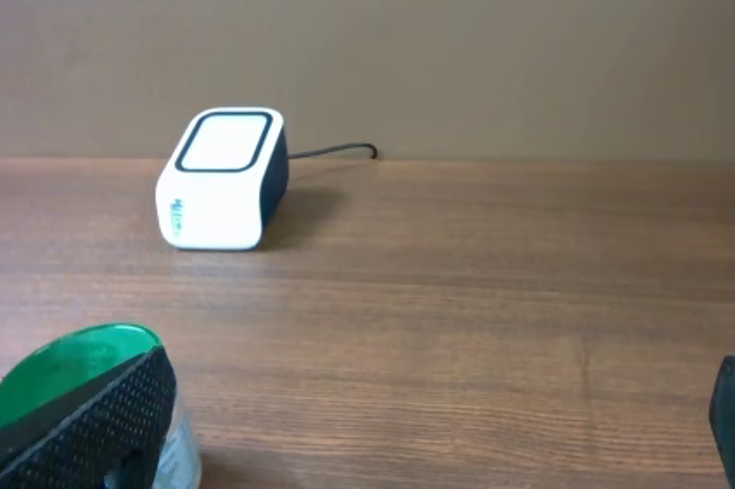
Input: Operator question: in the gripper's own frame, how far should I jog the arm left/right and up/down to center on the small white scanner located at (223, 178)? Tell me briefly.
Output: Shift 184 millimeters to the left and 124 millimeters down.
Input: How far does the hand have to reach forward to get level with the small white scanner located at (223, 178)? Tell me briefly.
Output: Still 349 millimeters.
